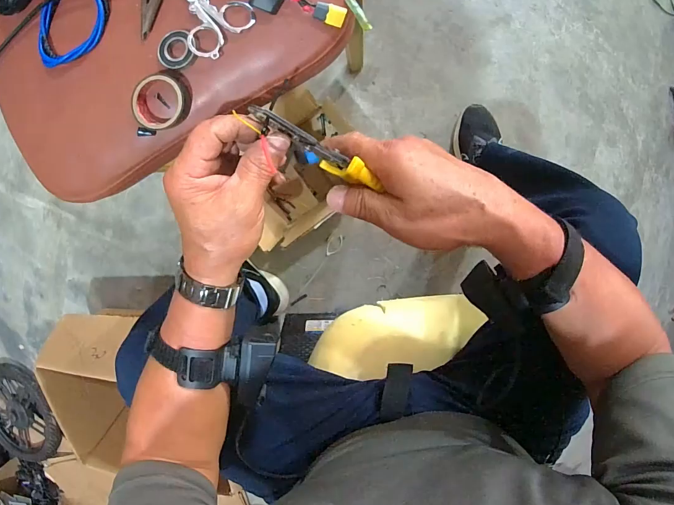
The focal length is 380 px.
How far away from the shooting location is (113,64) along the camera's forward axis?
26.4 cm

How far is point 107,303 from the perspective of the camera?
2.823 feet

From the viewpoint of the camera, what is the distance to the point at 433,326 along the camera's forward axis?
0.574m

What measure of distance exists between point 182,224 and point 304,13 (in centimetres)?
19.0

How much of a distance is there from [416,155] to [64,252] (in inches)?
37.09

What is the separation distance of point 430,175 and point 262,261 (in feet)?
2.018

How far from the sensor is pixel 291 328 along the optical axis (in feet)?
2.596

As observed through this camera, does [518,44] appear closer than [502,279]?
No

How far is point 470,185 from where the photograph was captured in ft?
0.801

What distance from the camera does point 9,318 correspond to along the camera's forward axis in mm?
893

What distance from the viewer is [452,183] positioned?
0.795 ft

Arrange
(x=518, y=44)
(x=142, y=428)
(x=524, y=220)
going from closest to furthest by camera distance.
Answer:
(x=524, y=220) → (x=142, y=428) → (x=518, y=44)

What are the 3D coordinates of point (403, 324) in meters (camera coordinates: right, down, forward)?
(0.104, 0.112, 0.576)

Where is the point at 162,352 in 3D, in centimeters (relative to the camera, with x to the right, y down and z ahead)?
(-14.5, 8.8, 29.2)

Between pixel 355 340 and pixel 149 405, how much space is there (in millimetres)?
333

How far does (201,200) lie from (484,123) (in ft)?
1.950

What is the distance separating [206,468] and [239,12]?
409 mm

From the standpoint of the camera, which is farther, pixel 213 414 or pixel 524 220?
pixel 213 414

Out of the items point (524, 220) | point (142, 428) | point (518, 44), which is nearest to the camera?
point (524, 220)

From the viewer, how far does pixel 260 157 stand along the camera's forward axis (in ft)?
0.835

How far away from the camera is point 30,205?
2.468 ft

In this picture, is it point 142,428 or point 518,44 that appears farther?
point 518,44

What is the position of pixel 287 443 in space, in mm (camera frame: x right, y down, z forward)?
(-51, 227, 408)
